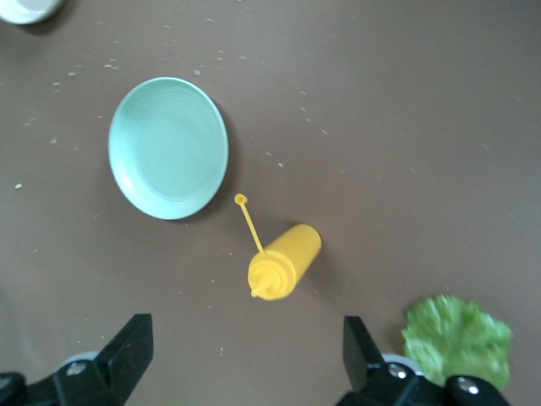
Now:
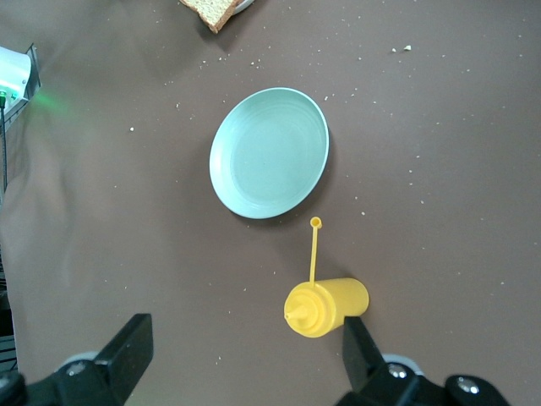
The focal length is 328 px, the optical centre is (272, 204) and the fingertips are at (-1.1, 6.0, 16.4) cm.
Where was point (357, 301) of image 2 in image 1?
[310, 243]
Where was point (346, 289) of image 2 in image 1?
[295, 240]
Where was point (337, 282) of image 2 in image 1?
[285, 237]
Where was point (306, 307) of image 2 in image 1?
[267, 276]
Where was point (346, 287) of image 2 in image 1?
[294, 238]
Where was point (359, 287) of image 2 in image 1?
[306, 230]
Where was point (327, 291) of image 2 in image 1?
[279, 252]
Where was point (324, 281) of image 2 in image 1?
[273, 243]
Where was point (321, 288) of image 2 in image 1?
[272, 252]
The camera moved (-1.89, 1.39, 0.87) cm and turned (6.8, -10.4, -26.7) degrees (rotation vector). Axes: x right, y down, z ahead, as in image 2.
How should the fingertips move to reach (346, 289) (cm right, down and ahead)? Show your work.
Same point in image 1: (295, 240)
Lens distortion: small
Corrected for the turn = (295, 240) rotated by (-6.8, 10.4, 26.7) degrees = (326, 301)
Parallax in x = 326 − 346 = -20 px
Pixels from centre = 326 − 272 = 54 px
Depth = (focal length × move right − pixels from centre × move ahead) / parallax = (328 × (-1.89) − 54 × 0.87) / (-20) = (-619.92 − 46.98) / (-20) = -666.9 / (-20) = 33.3 cm
Right of the camera = (x − centre x) × depth / focal length = (346 − 272) × 33.3 / 328 = 7.5 cm
Down from the camera = (y − centre y) × depth / focal length = (289 − 204) × 33.3 / 328 = 8.6 cm
From the fingertips = (right, down, depth) − fingertips = (7.5, 8.6, 33.3) − (-1.1, 6.0, 16.4) = (8.6, 2.6, 16.9) cm
Between the fingers? no
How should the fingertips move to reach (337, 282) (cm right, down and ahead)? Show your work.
Same point in image 1: (285, 237)
Lens distortion: small
Corrected for the turn = (285, 237) rotated by (-6.8, 10.4, 26.7) degrees = (318, 293)
Parallax in x = 318 − 337 = -19 px
Pixels from centre = 318 − 272 = 46 px
Depth = (focal length × move right − pixels from centre × move ahead) / parallax = (328 × (-1.89) − 46 × 0.87) / (-19) = (-619.92 − 40.02) / (-19) = -659.94 / (-19) = 34.7 cm
Right of the camera = (x − centre x) × depth / focal length = (337 − 272) × 34.7 / 328 = 6.9 cm
Down from the camera = (y − centre y) × depth / focal length = (282 − 204) × 34.7 / 328 = 8.3 cm
From the fingertips = (right, down, depth) − fingertips = (6.9, 8.3, 34.7) − (-1.1, 6.0, 16.4) = (8.0, 2.3, 18.3) cm
Between the fingers? no
